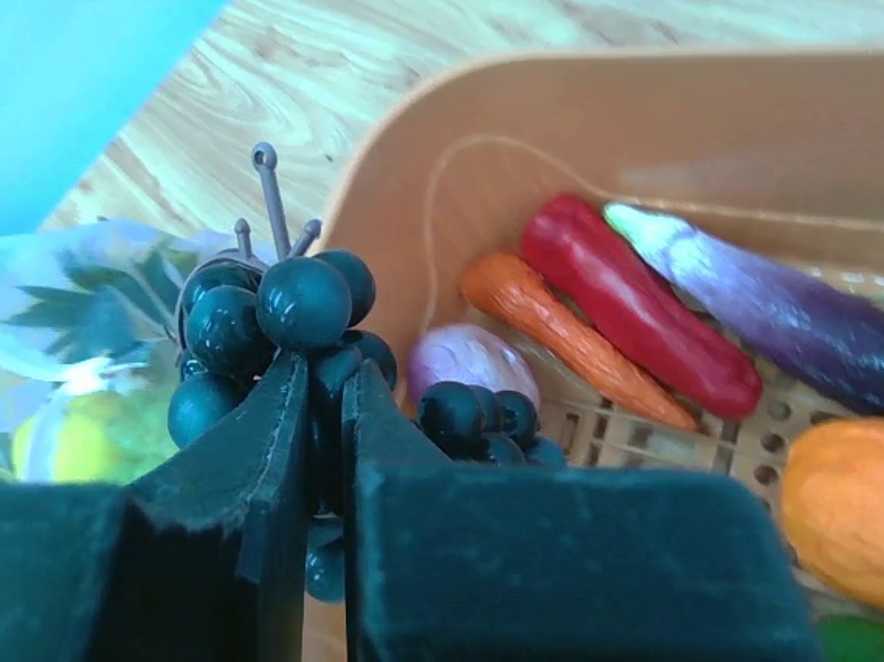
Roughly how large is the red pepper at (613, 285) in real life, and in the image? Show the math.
True size: about 13.8 cm
Edge pixels: (537, 212), (748, 415)
Apparent size = sqrt((748 - 537)^2 + (415 - 212)^2) = 293 px
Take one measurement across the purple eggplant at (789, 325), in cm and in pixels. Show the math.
True size: about 4.1 cm
Edge pixels: (770, 360), (816, 280)
Apparent size = sqrt((816 - 770)^2 + (360 - 280)^2) = 92 px
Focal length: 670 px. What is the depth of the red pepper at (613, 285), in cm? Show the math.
Depth = focal length * true size / apparent size = 670 * 13.8 / 293 = 31.6 cm
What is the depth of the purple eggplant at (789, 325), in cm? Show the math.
Depth = focal length * true size / apparent size = 670 * 4.1 / 92 = 29.9 cm
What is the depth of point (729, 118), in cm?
27.6
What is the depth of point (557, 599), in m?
0.03
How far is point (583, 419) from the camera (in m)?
0.35
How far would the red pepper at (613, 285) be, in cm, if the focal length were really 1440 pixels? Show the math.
Depth = focal length * true size / apparent size = 1440 * 13.8 / 293 = 67.8 cm
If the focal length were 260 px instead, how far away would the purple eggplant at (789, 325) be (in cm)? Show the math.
Depth = focal length * true size / apparent size = 260 * 4.1 / 92 = 11.6 cm
